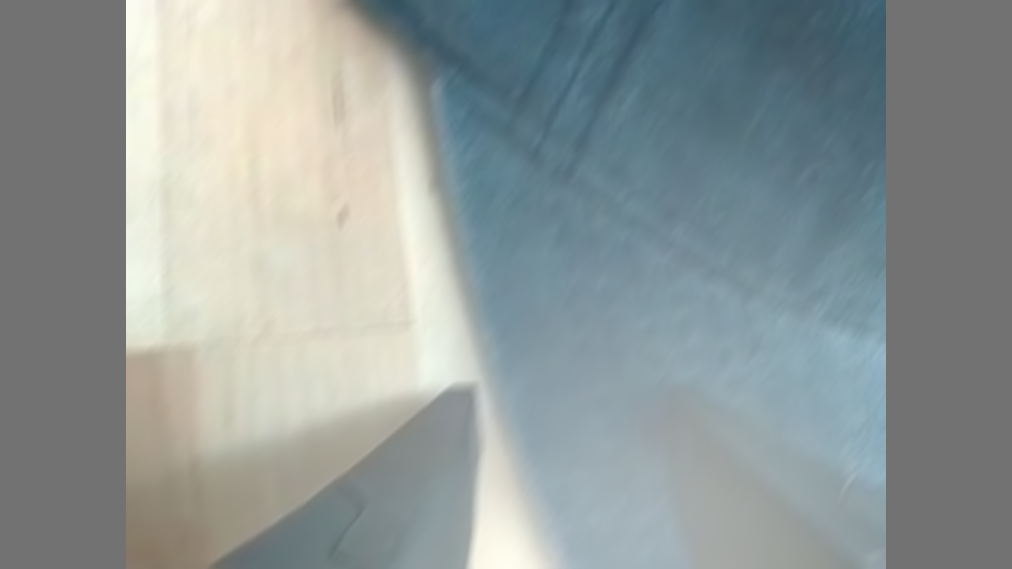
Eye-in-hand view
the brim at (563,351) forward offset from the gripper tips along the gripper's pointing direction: 0.009 m.
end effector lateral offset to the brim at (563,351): 0.003 m left.
